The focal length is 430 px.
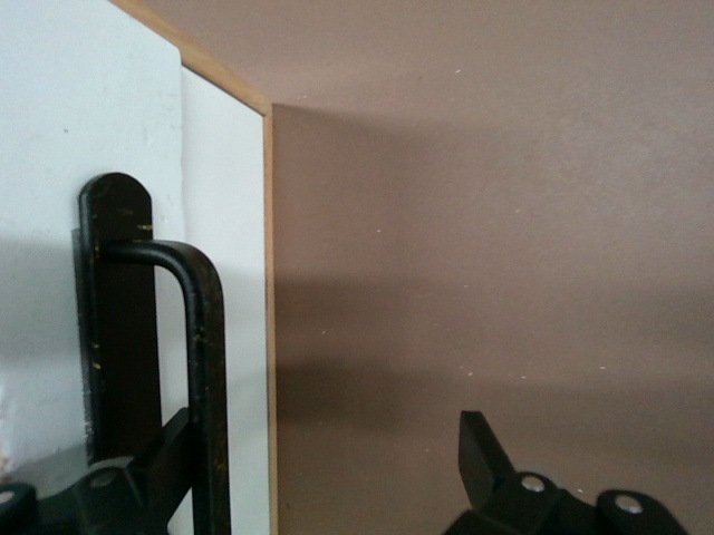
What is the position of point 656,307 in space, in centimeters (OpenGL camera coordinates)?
(17.2, -2.0, -25.0)

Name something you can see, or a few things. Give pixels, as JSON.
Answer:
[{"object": "black wire handle", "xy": [200, 334]}, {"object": "drawer", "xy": [228, 200]}]

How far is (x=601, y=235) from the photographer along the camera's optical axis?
0.826 ft

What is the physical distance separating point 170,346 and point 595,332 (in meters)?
0.23

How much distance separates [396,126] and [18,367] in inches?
8.85

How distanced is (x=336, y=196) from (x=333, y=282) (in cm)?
5.6

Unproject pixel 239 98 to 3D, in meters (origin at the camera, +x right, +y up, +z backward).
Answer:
(-0.068, 0.097, -0.240)

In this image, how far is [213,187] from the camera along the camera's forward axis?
0.721 feet

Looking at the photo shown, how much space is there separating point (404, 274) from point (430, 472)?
13.3 centimetres

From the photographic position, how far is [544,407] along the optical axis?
0.27 m

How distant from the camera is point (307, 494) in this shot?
30.7 cm

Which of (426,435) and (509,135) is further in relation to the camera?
(426,435)

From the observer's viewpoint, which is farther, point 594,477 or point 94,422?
point 594,477

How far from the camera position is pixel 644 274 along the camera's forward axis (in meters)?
0.25

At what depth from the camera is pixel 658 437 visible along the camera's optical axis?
25.6 cm

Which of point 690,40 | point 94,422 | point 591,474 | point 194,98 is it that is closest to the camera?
point 94,422

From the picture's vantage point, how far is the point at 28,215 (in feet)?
0.39

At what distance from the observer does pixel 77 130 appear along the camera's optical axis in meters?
0.13
